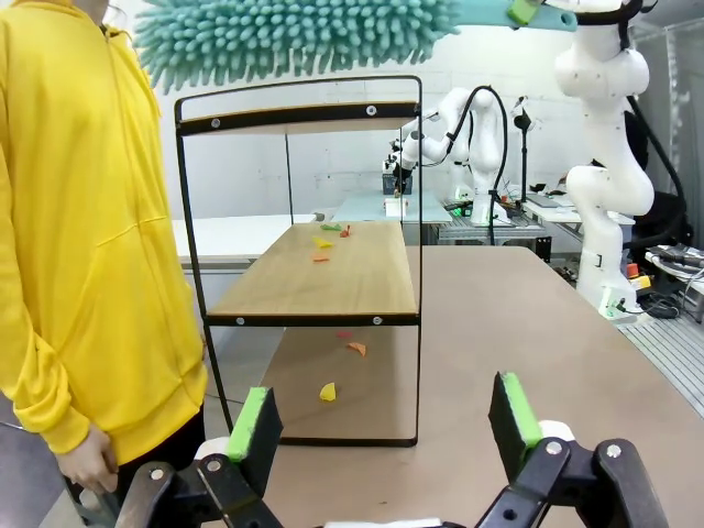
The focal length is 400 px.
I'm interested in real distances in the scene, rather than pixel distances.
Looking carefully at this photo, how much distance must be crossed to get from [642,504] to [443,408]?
1.329 ft

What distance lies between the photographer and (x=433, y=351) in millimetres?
586

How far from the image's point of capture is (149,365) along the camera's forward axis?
0.47 m

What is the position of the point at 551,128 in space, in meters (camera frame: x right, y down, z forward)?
(1.820, -1.489, 3.282)

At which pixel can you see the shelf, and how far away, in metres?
[299,110], 0.290 metres

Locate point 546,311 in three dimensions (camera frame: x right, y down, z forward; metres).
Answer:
(0.348, 0.051, 0.688)

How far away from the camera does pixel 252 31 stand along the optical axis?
0.24 meters

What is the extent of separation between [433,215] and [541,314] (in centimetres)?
155.1

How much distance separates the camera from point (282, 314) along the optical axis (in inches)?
13.94

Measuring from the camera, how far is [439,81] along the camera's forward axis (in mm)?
3209

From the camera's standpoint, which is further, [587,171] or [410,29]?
[587,171]

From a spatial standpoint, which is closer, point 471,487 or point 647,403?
point 471,487

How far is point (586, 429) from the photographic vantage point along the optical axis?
389 millimetres

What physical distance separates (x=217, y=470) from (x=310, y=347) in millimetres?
532

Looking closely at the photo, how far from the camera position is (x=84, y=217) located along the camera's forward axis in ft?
1.19

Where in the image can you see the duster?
(287, 37)

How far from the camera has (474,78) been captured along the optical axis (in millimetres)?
3180

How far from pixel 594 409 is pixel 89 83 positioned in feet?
2.36

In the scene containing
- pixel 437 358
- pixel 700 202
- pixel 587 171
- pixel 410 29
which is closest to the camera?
pixel 410 29
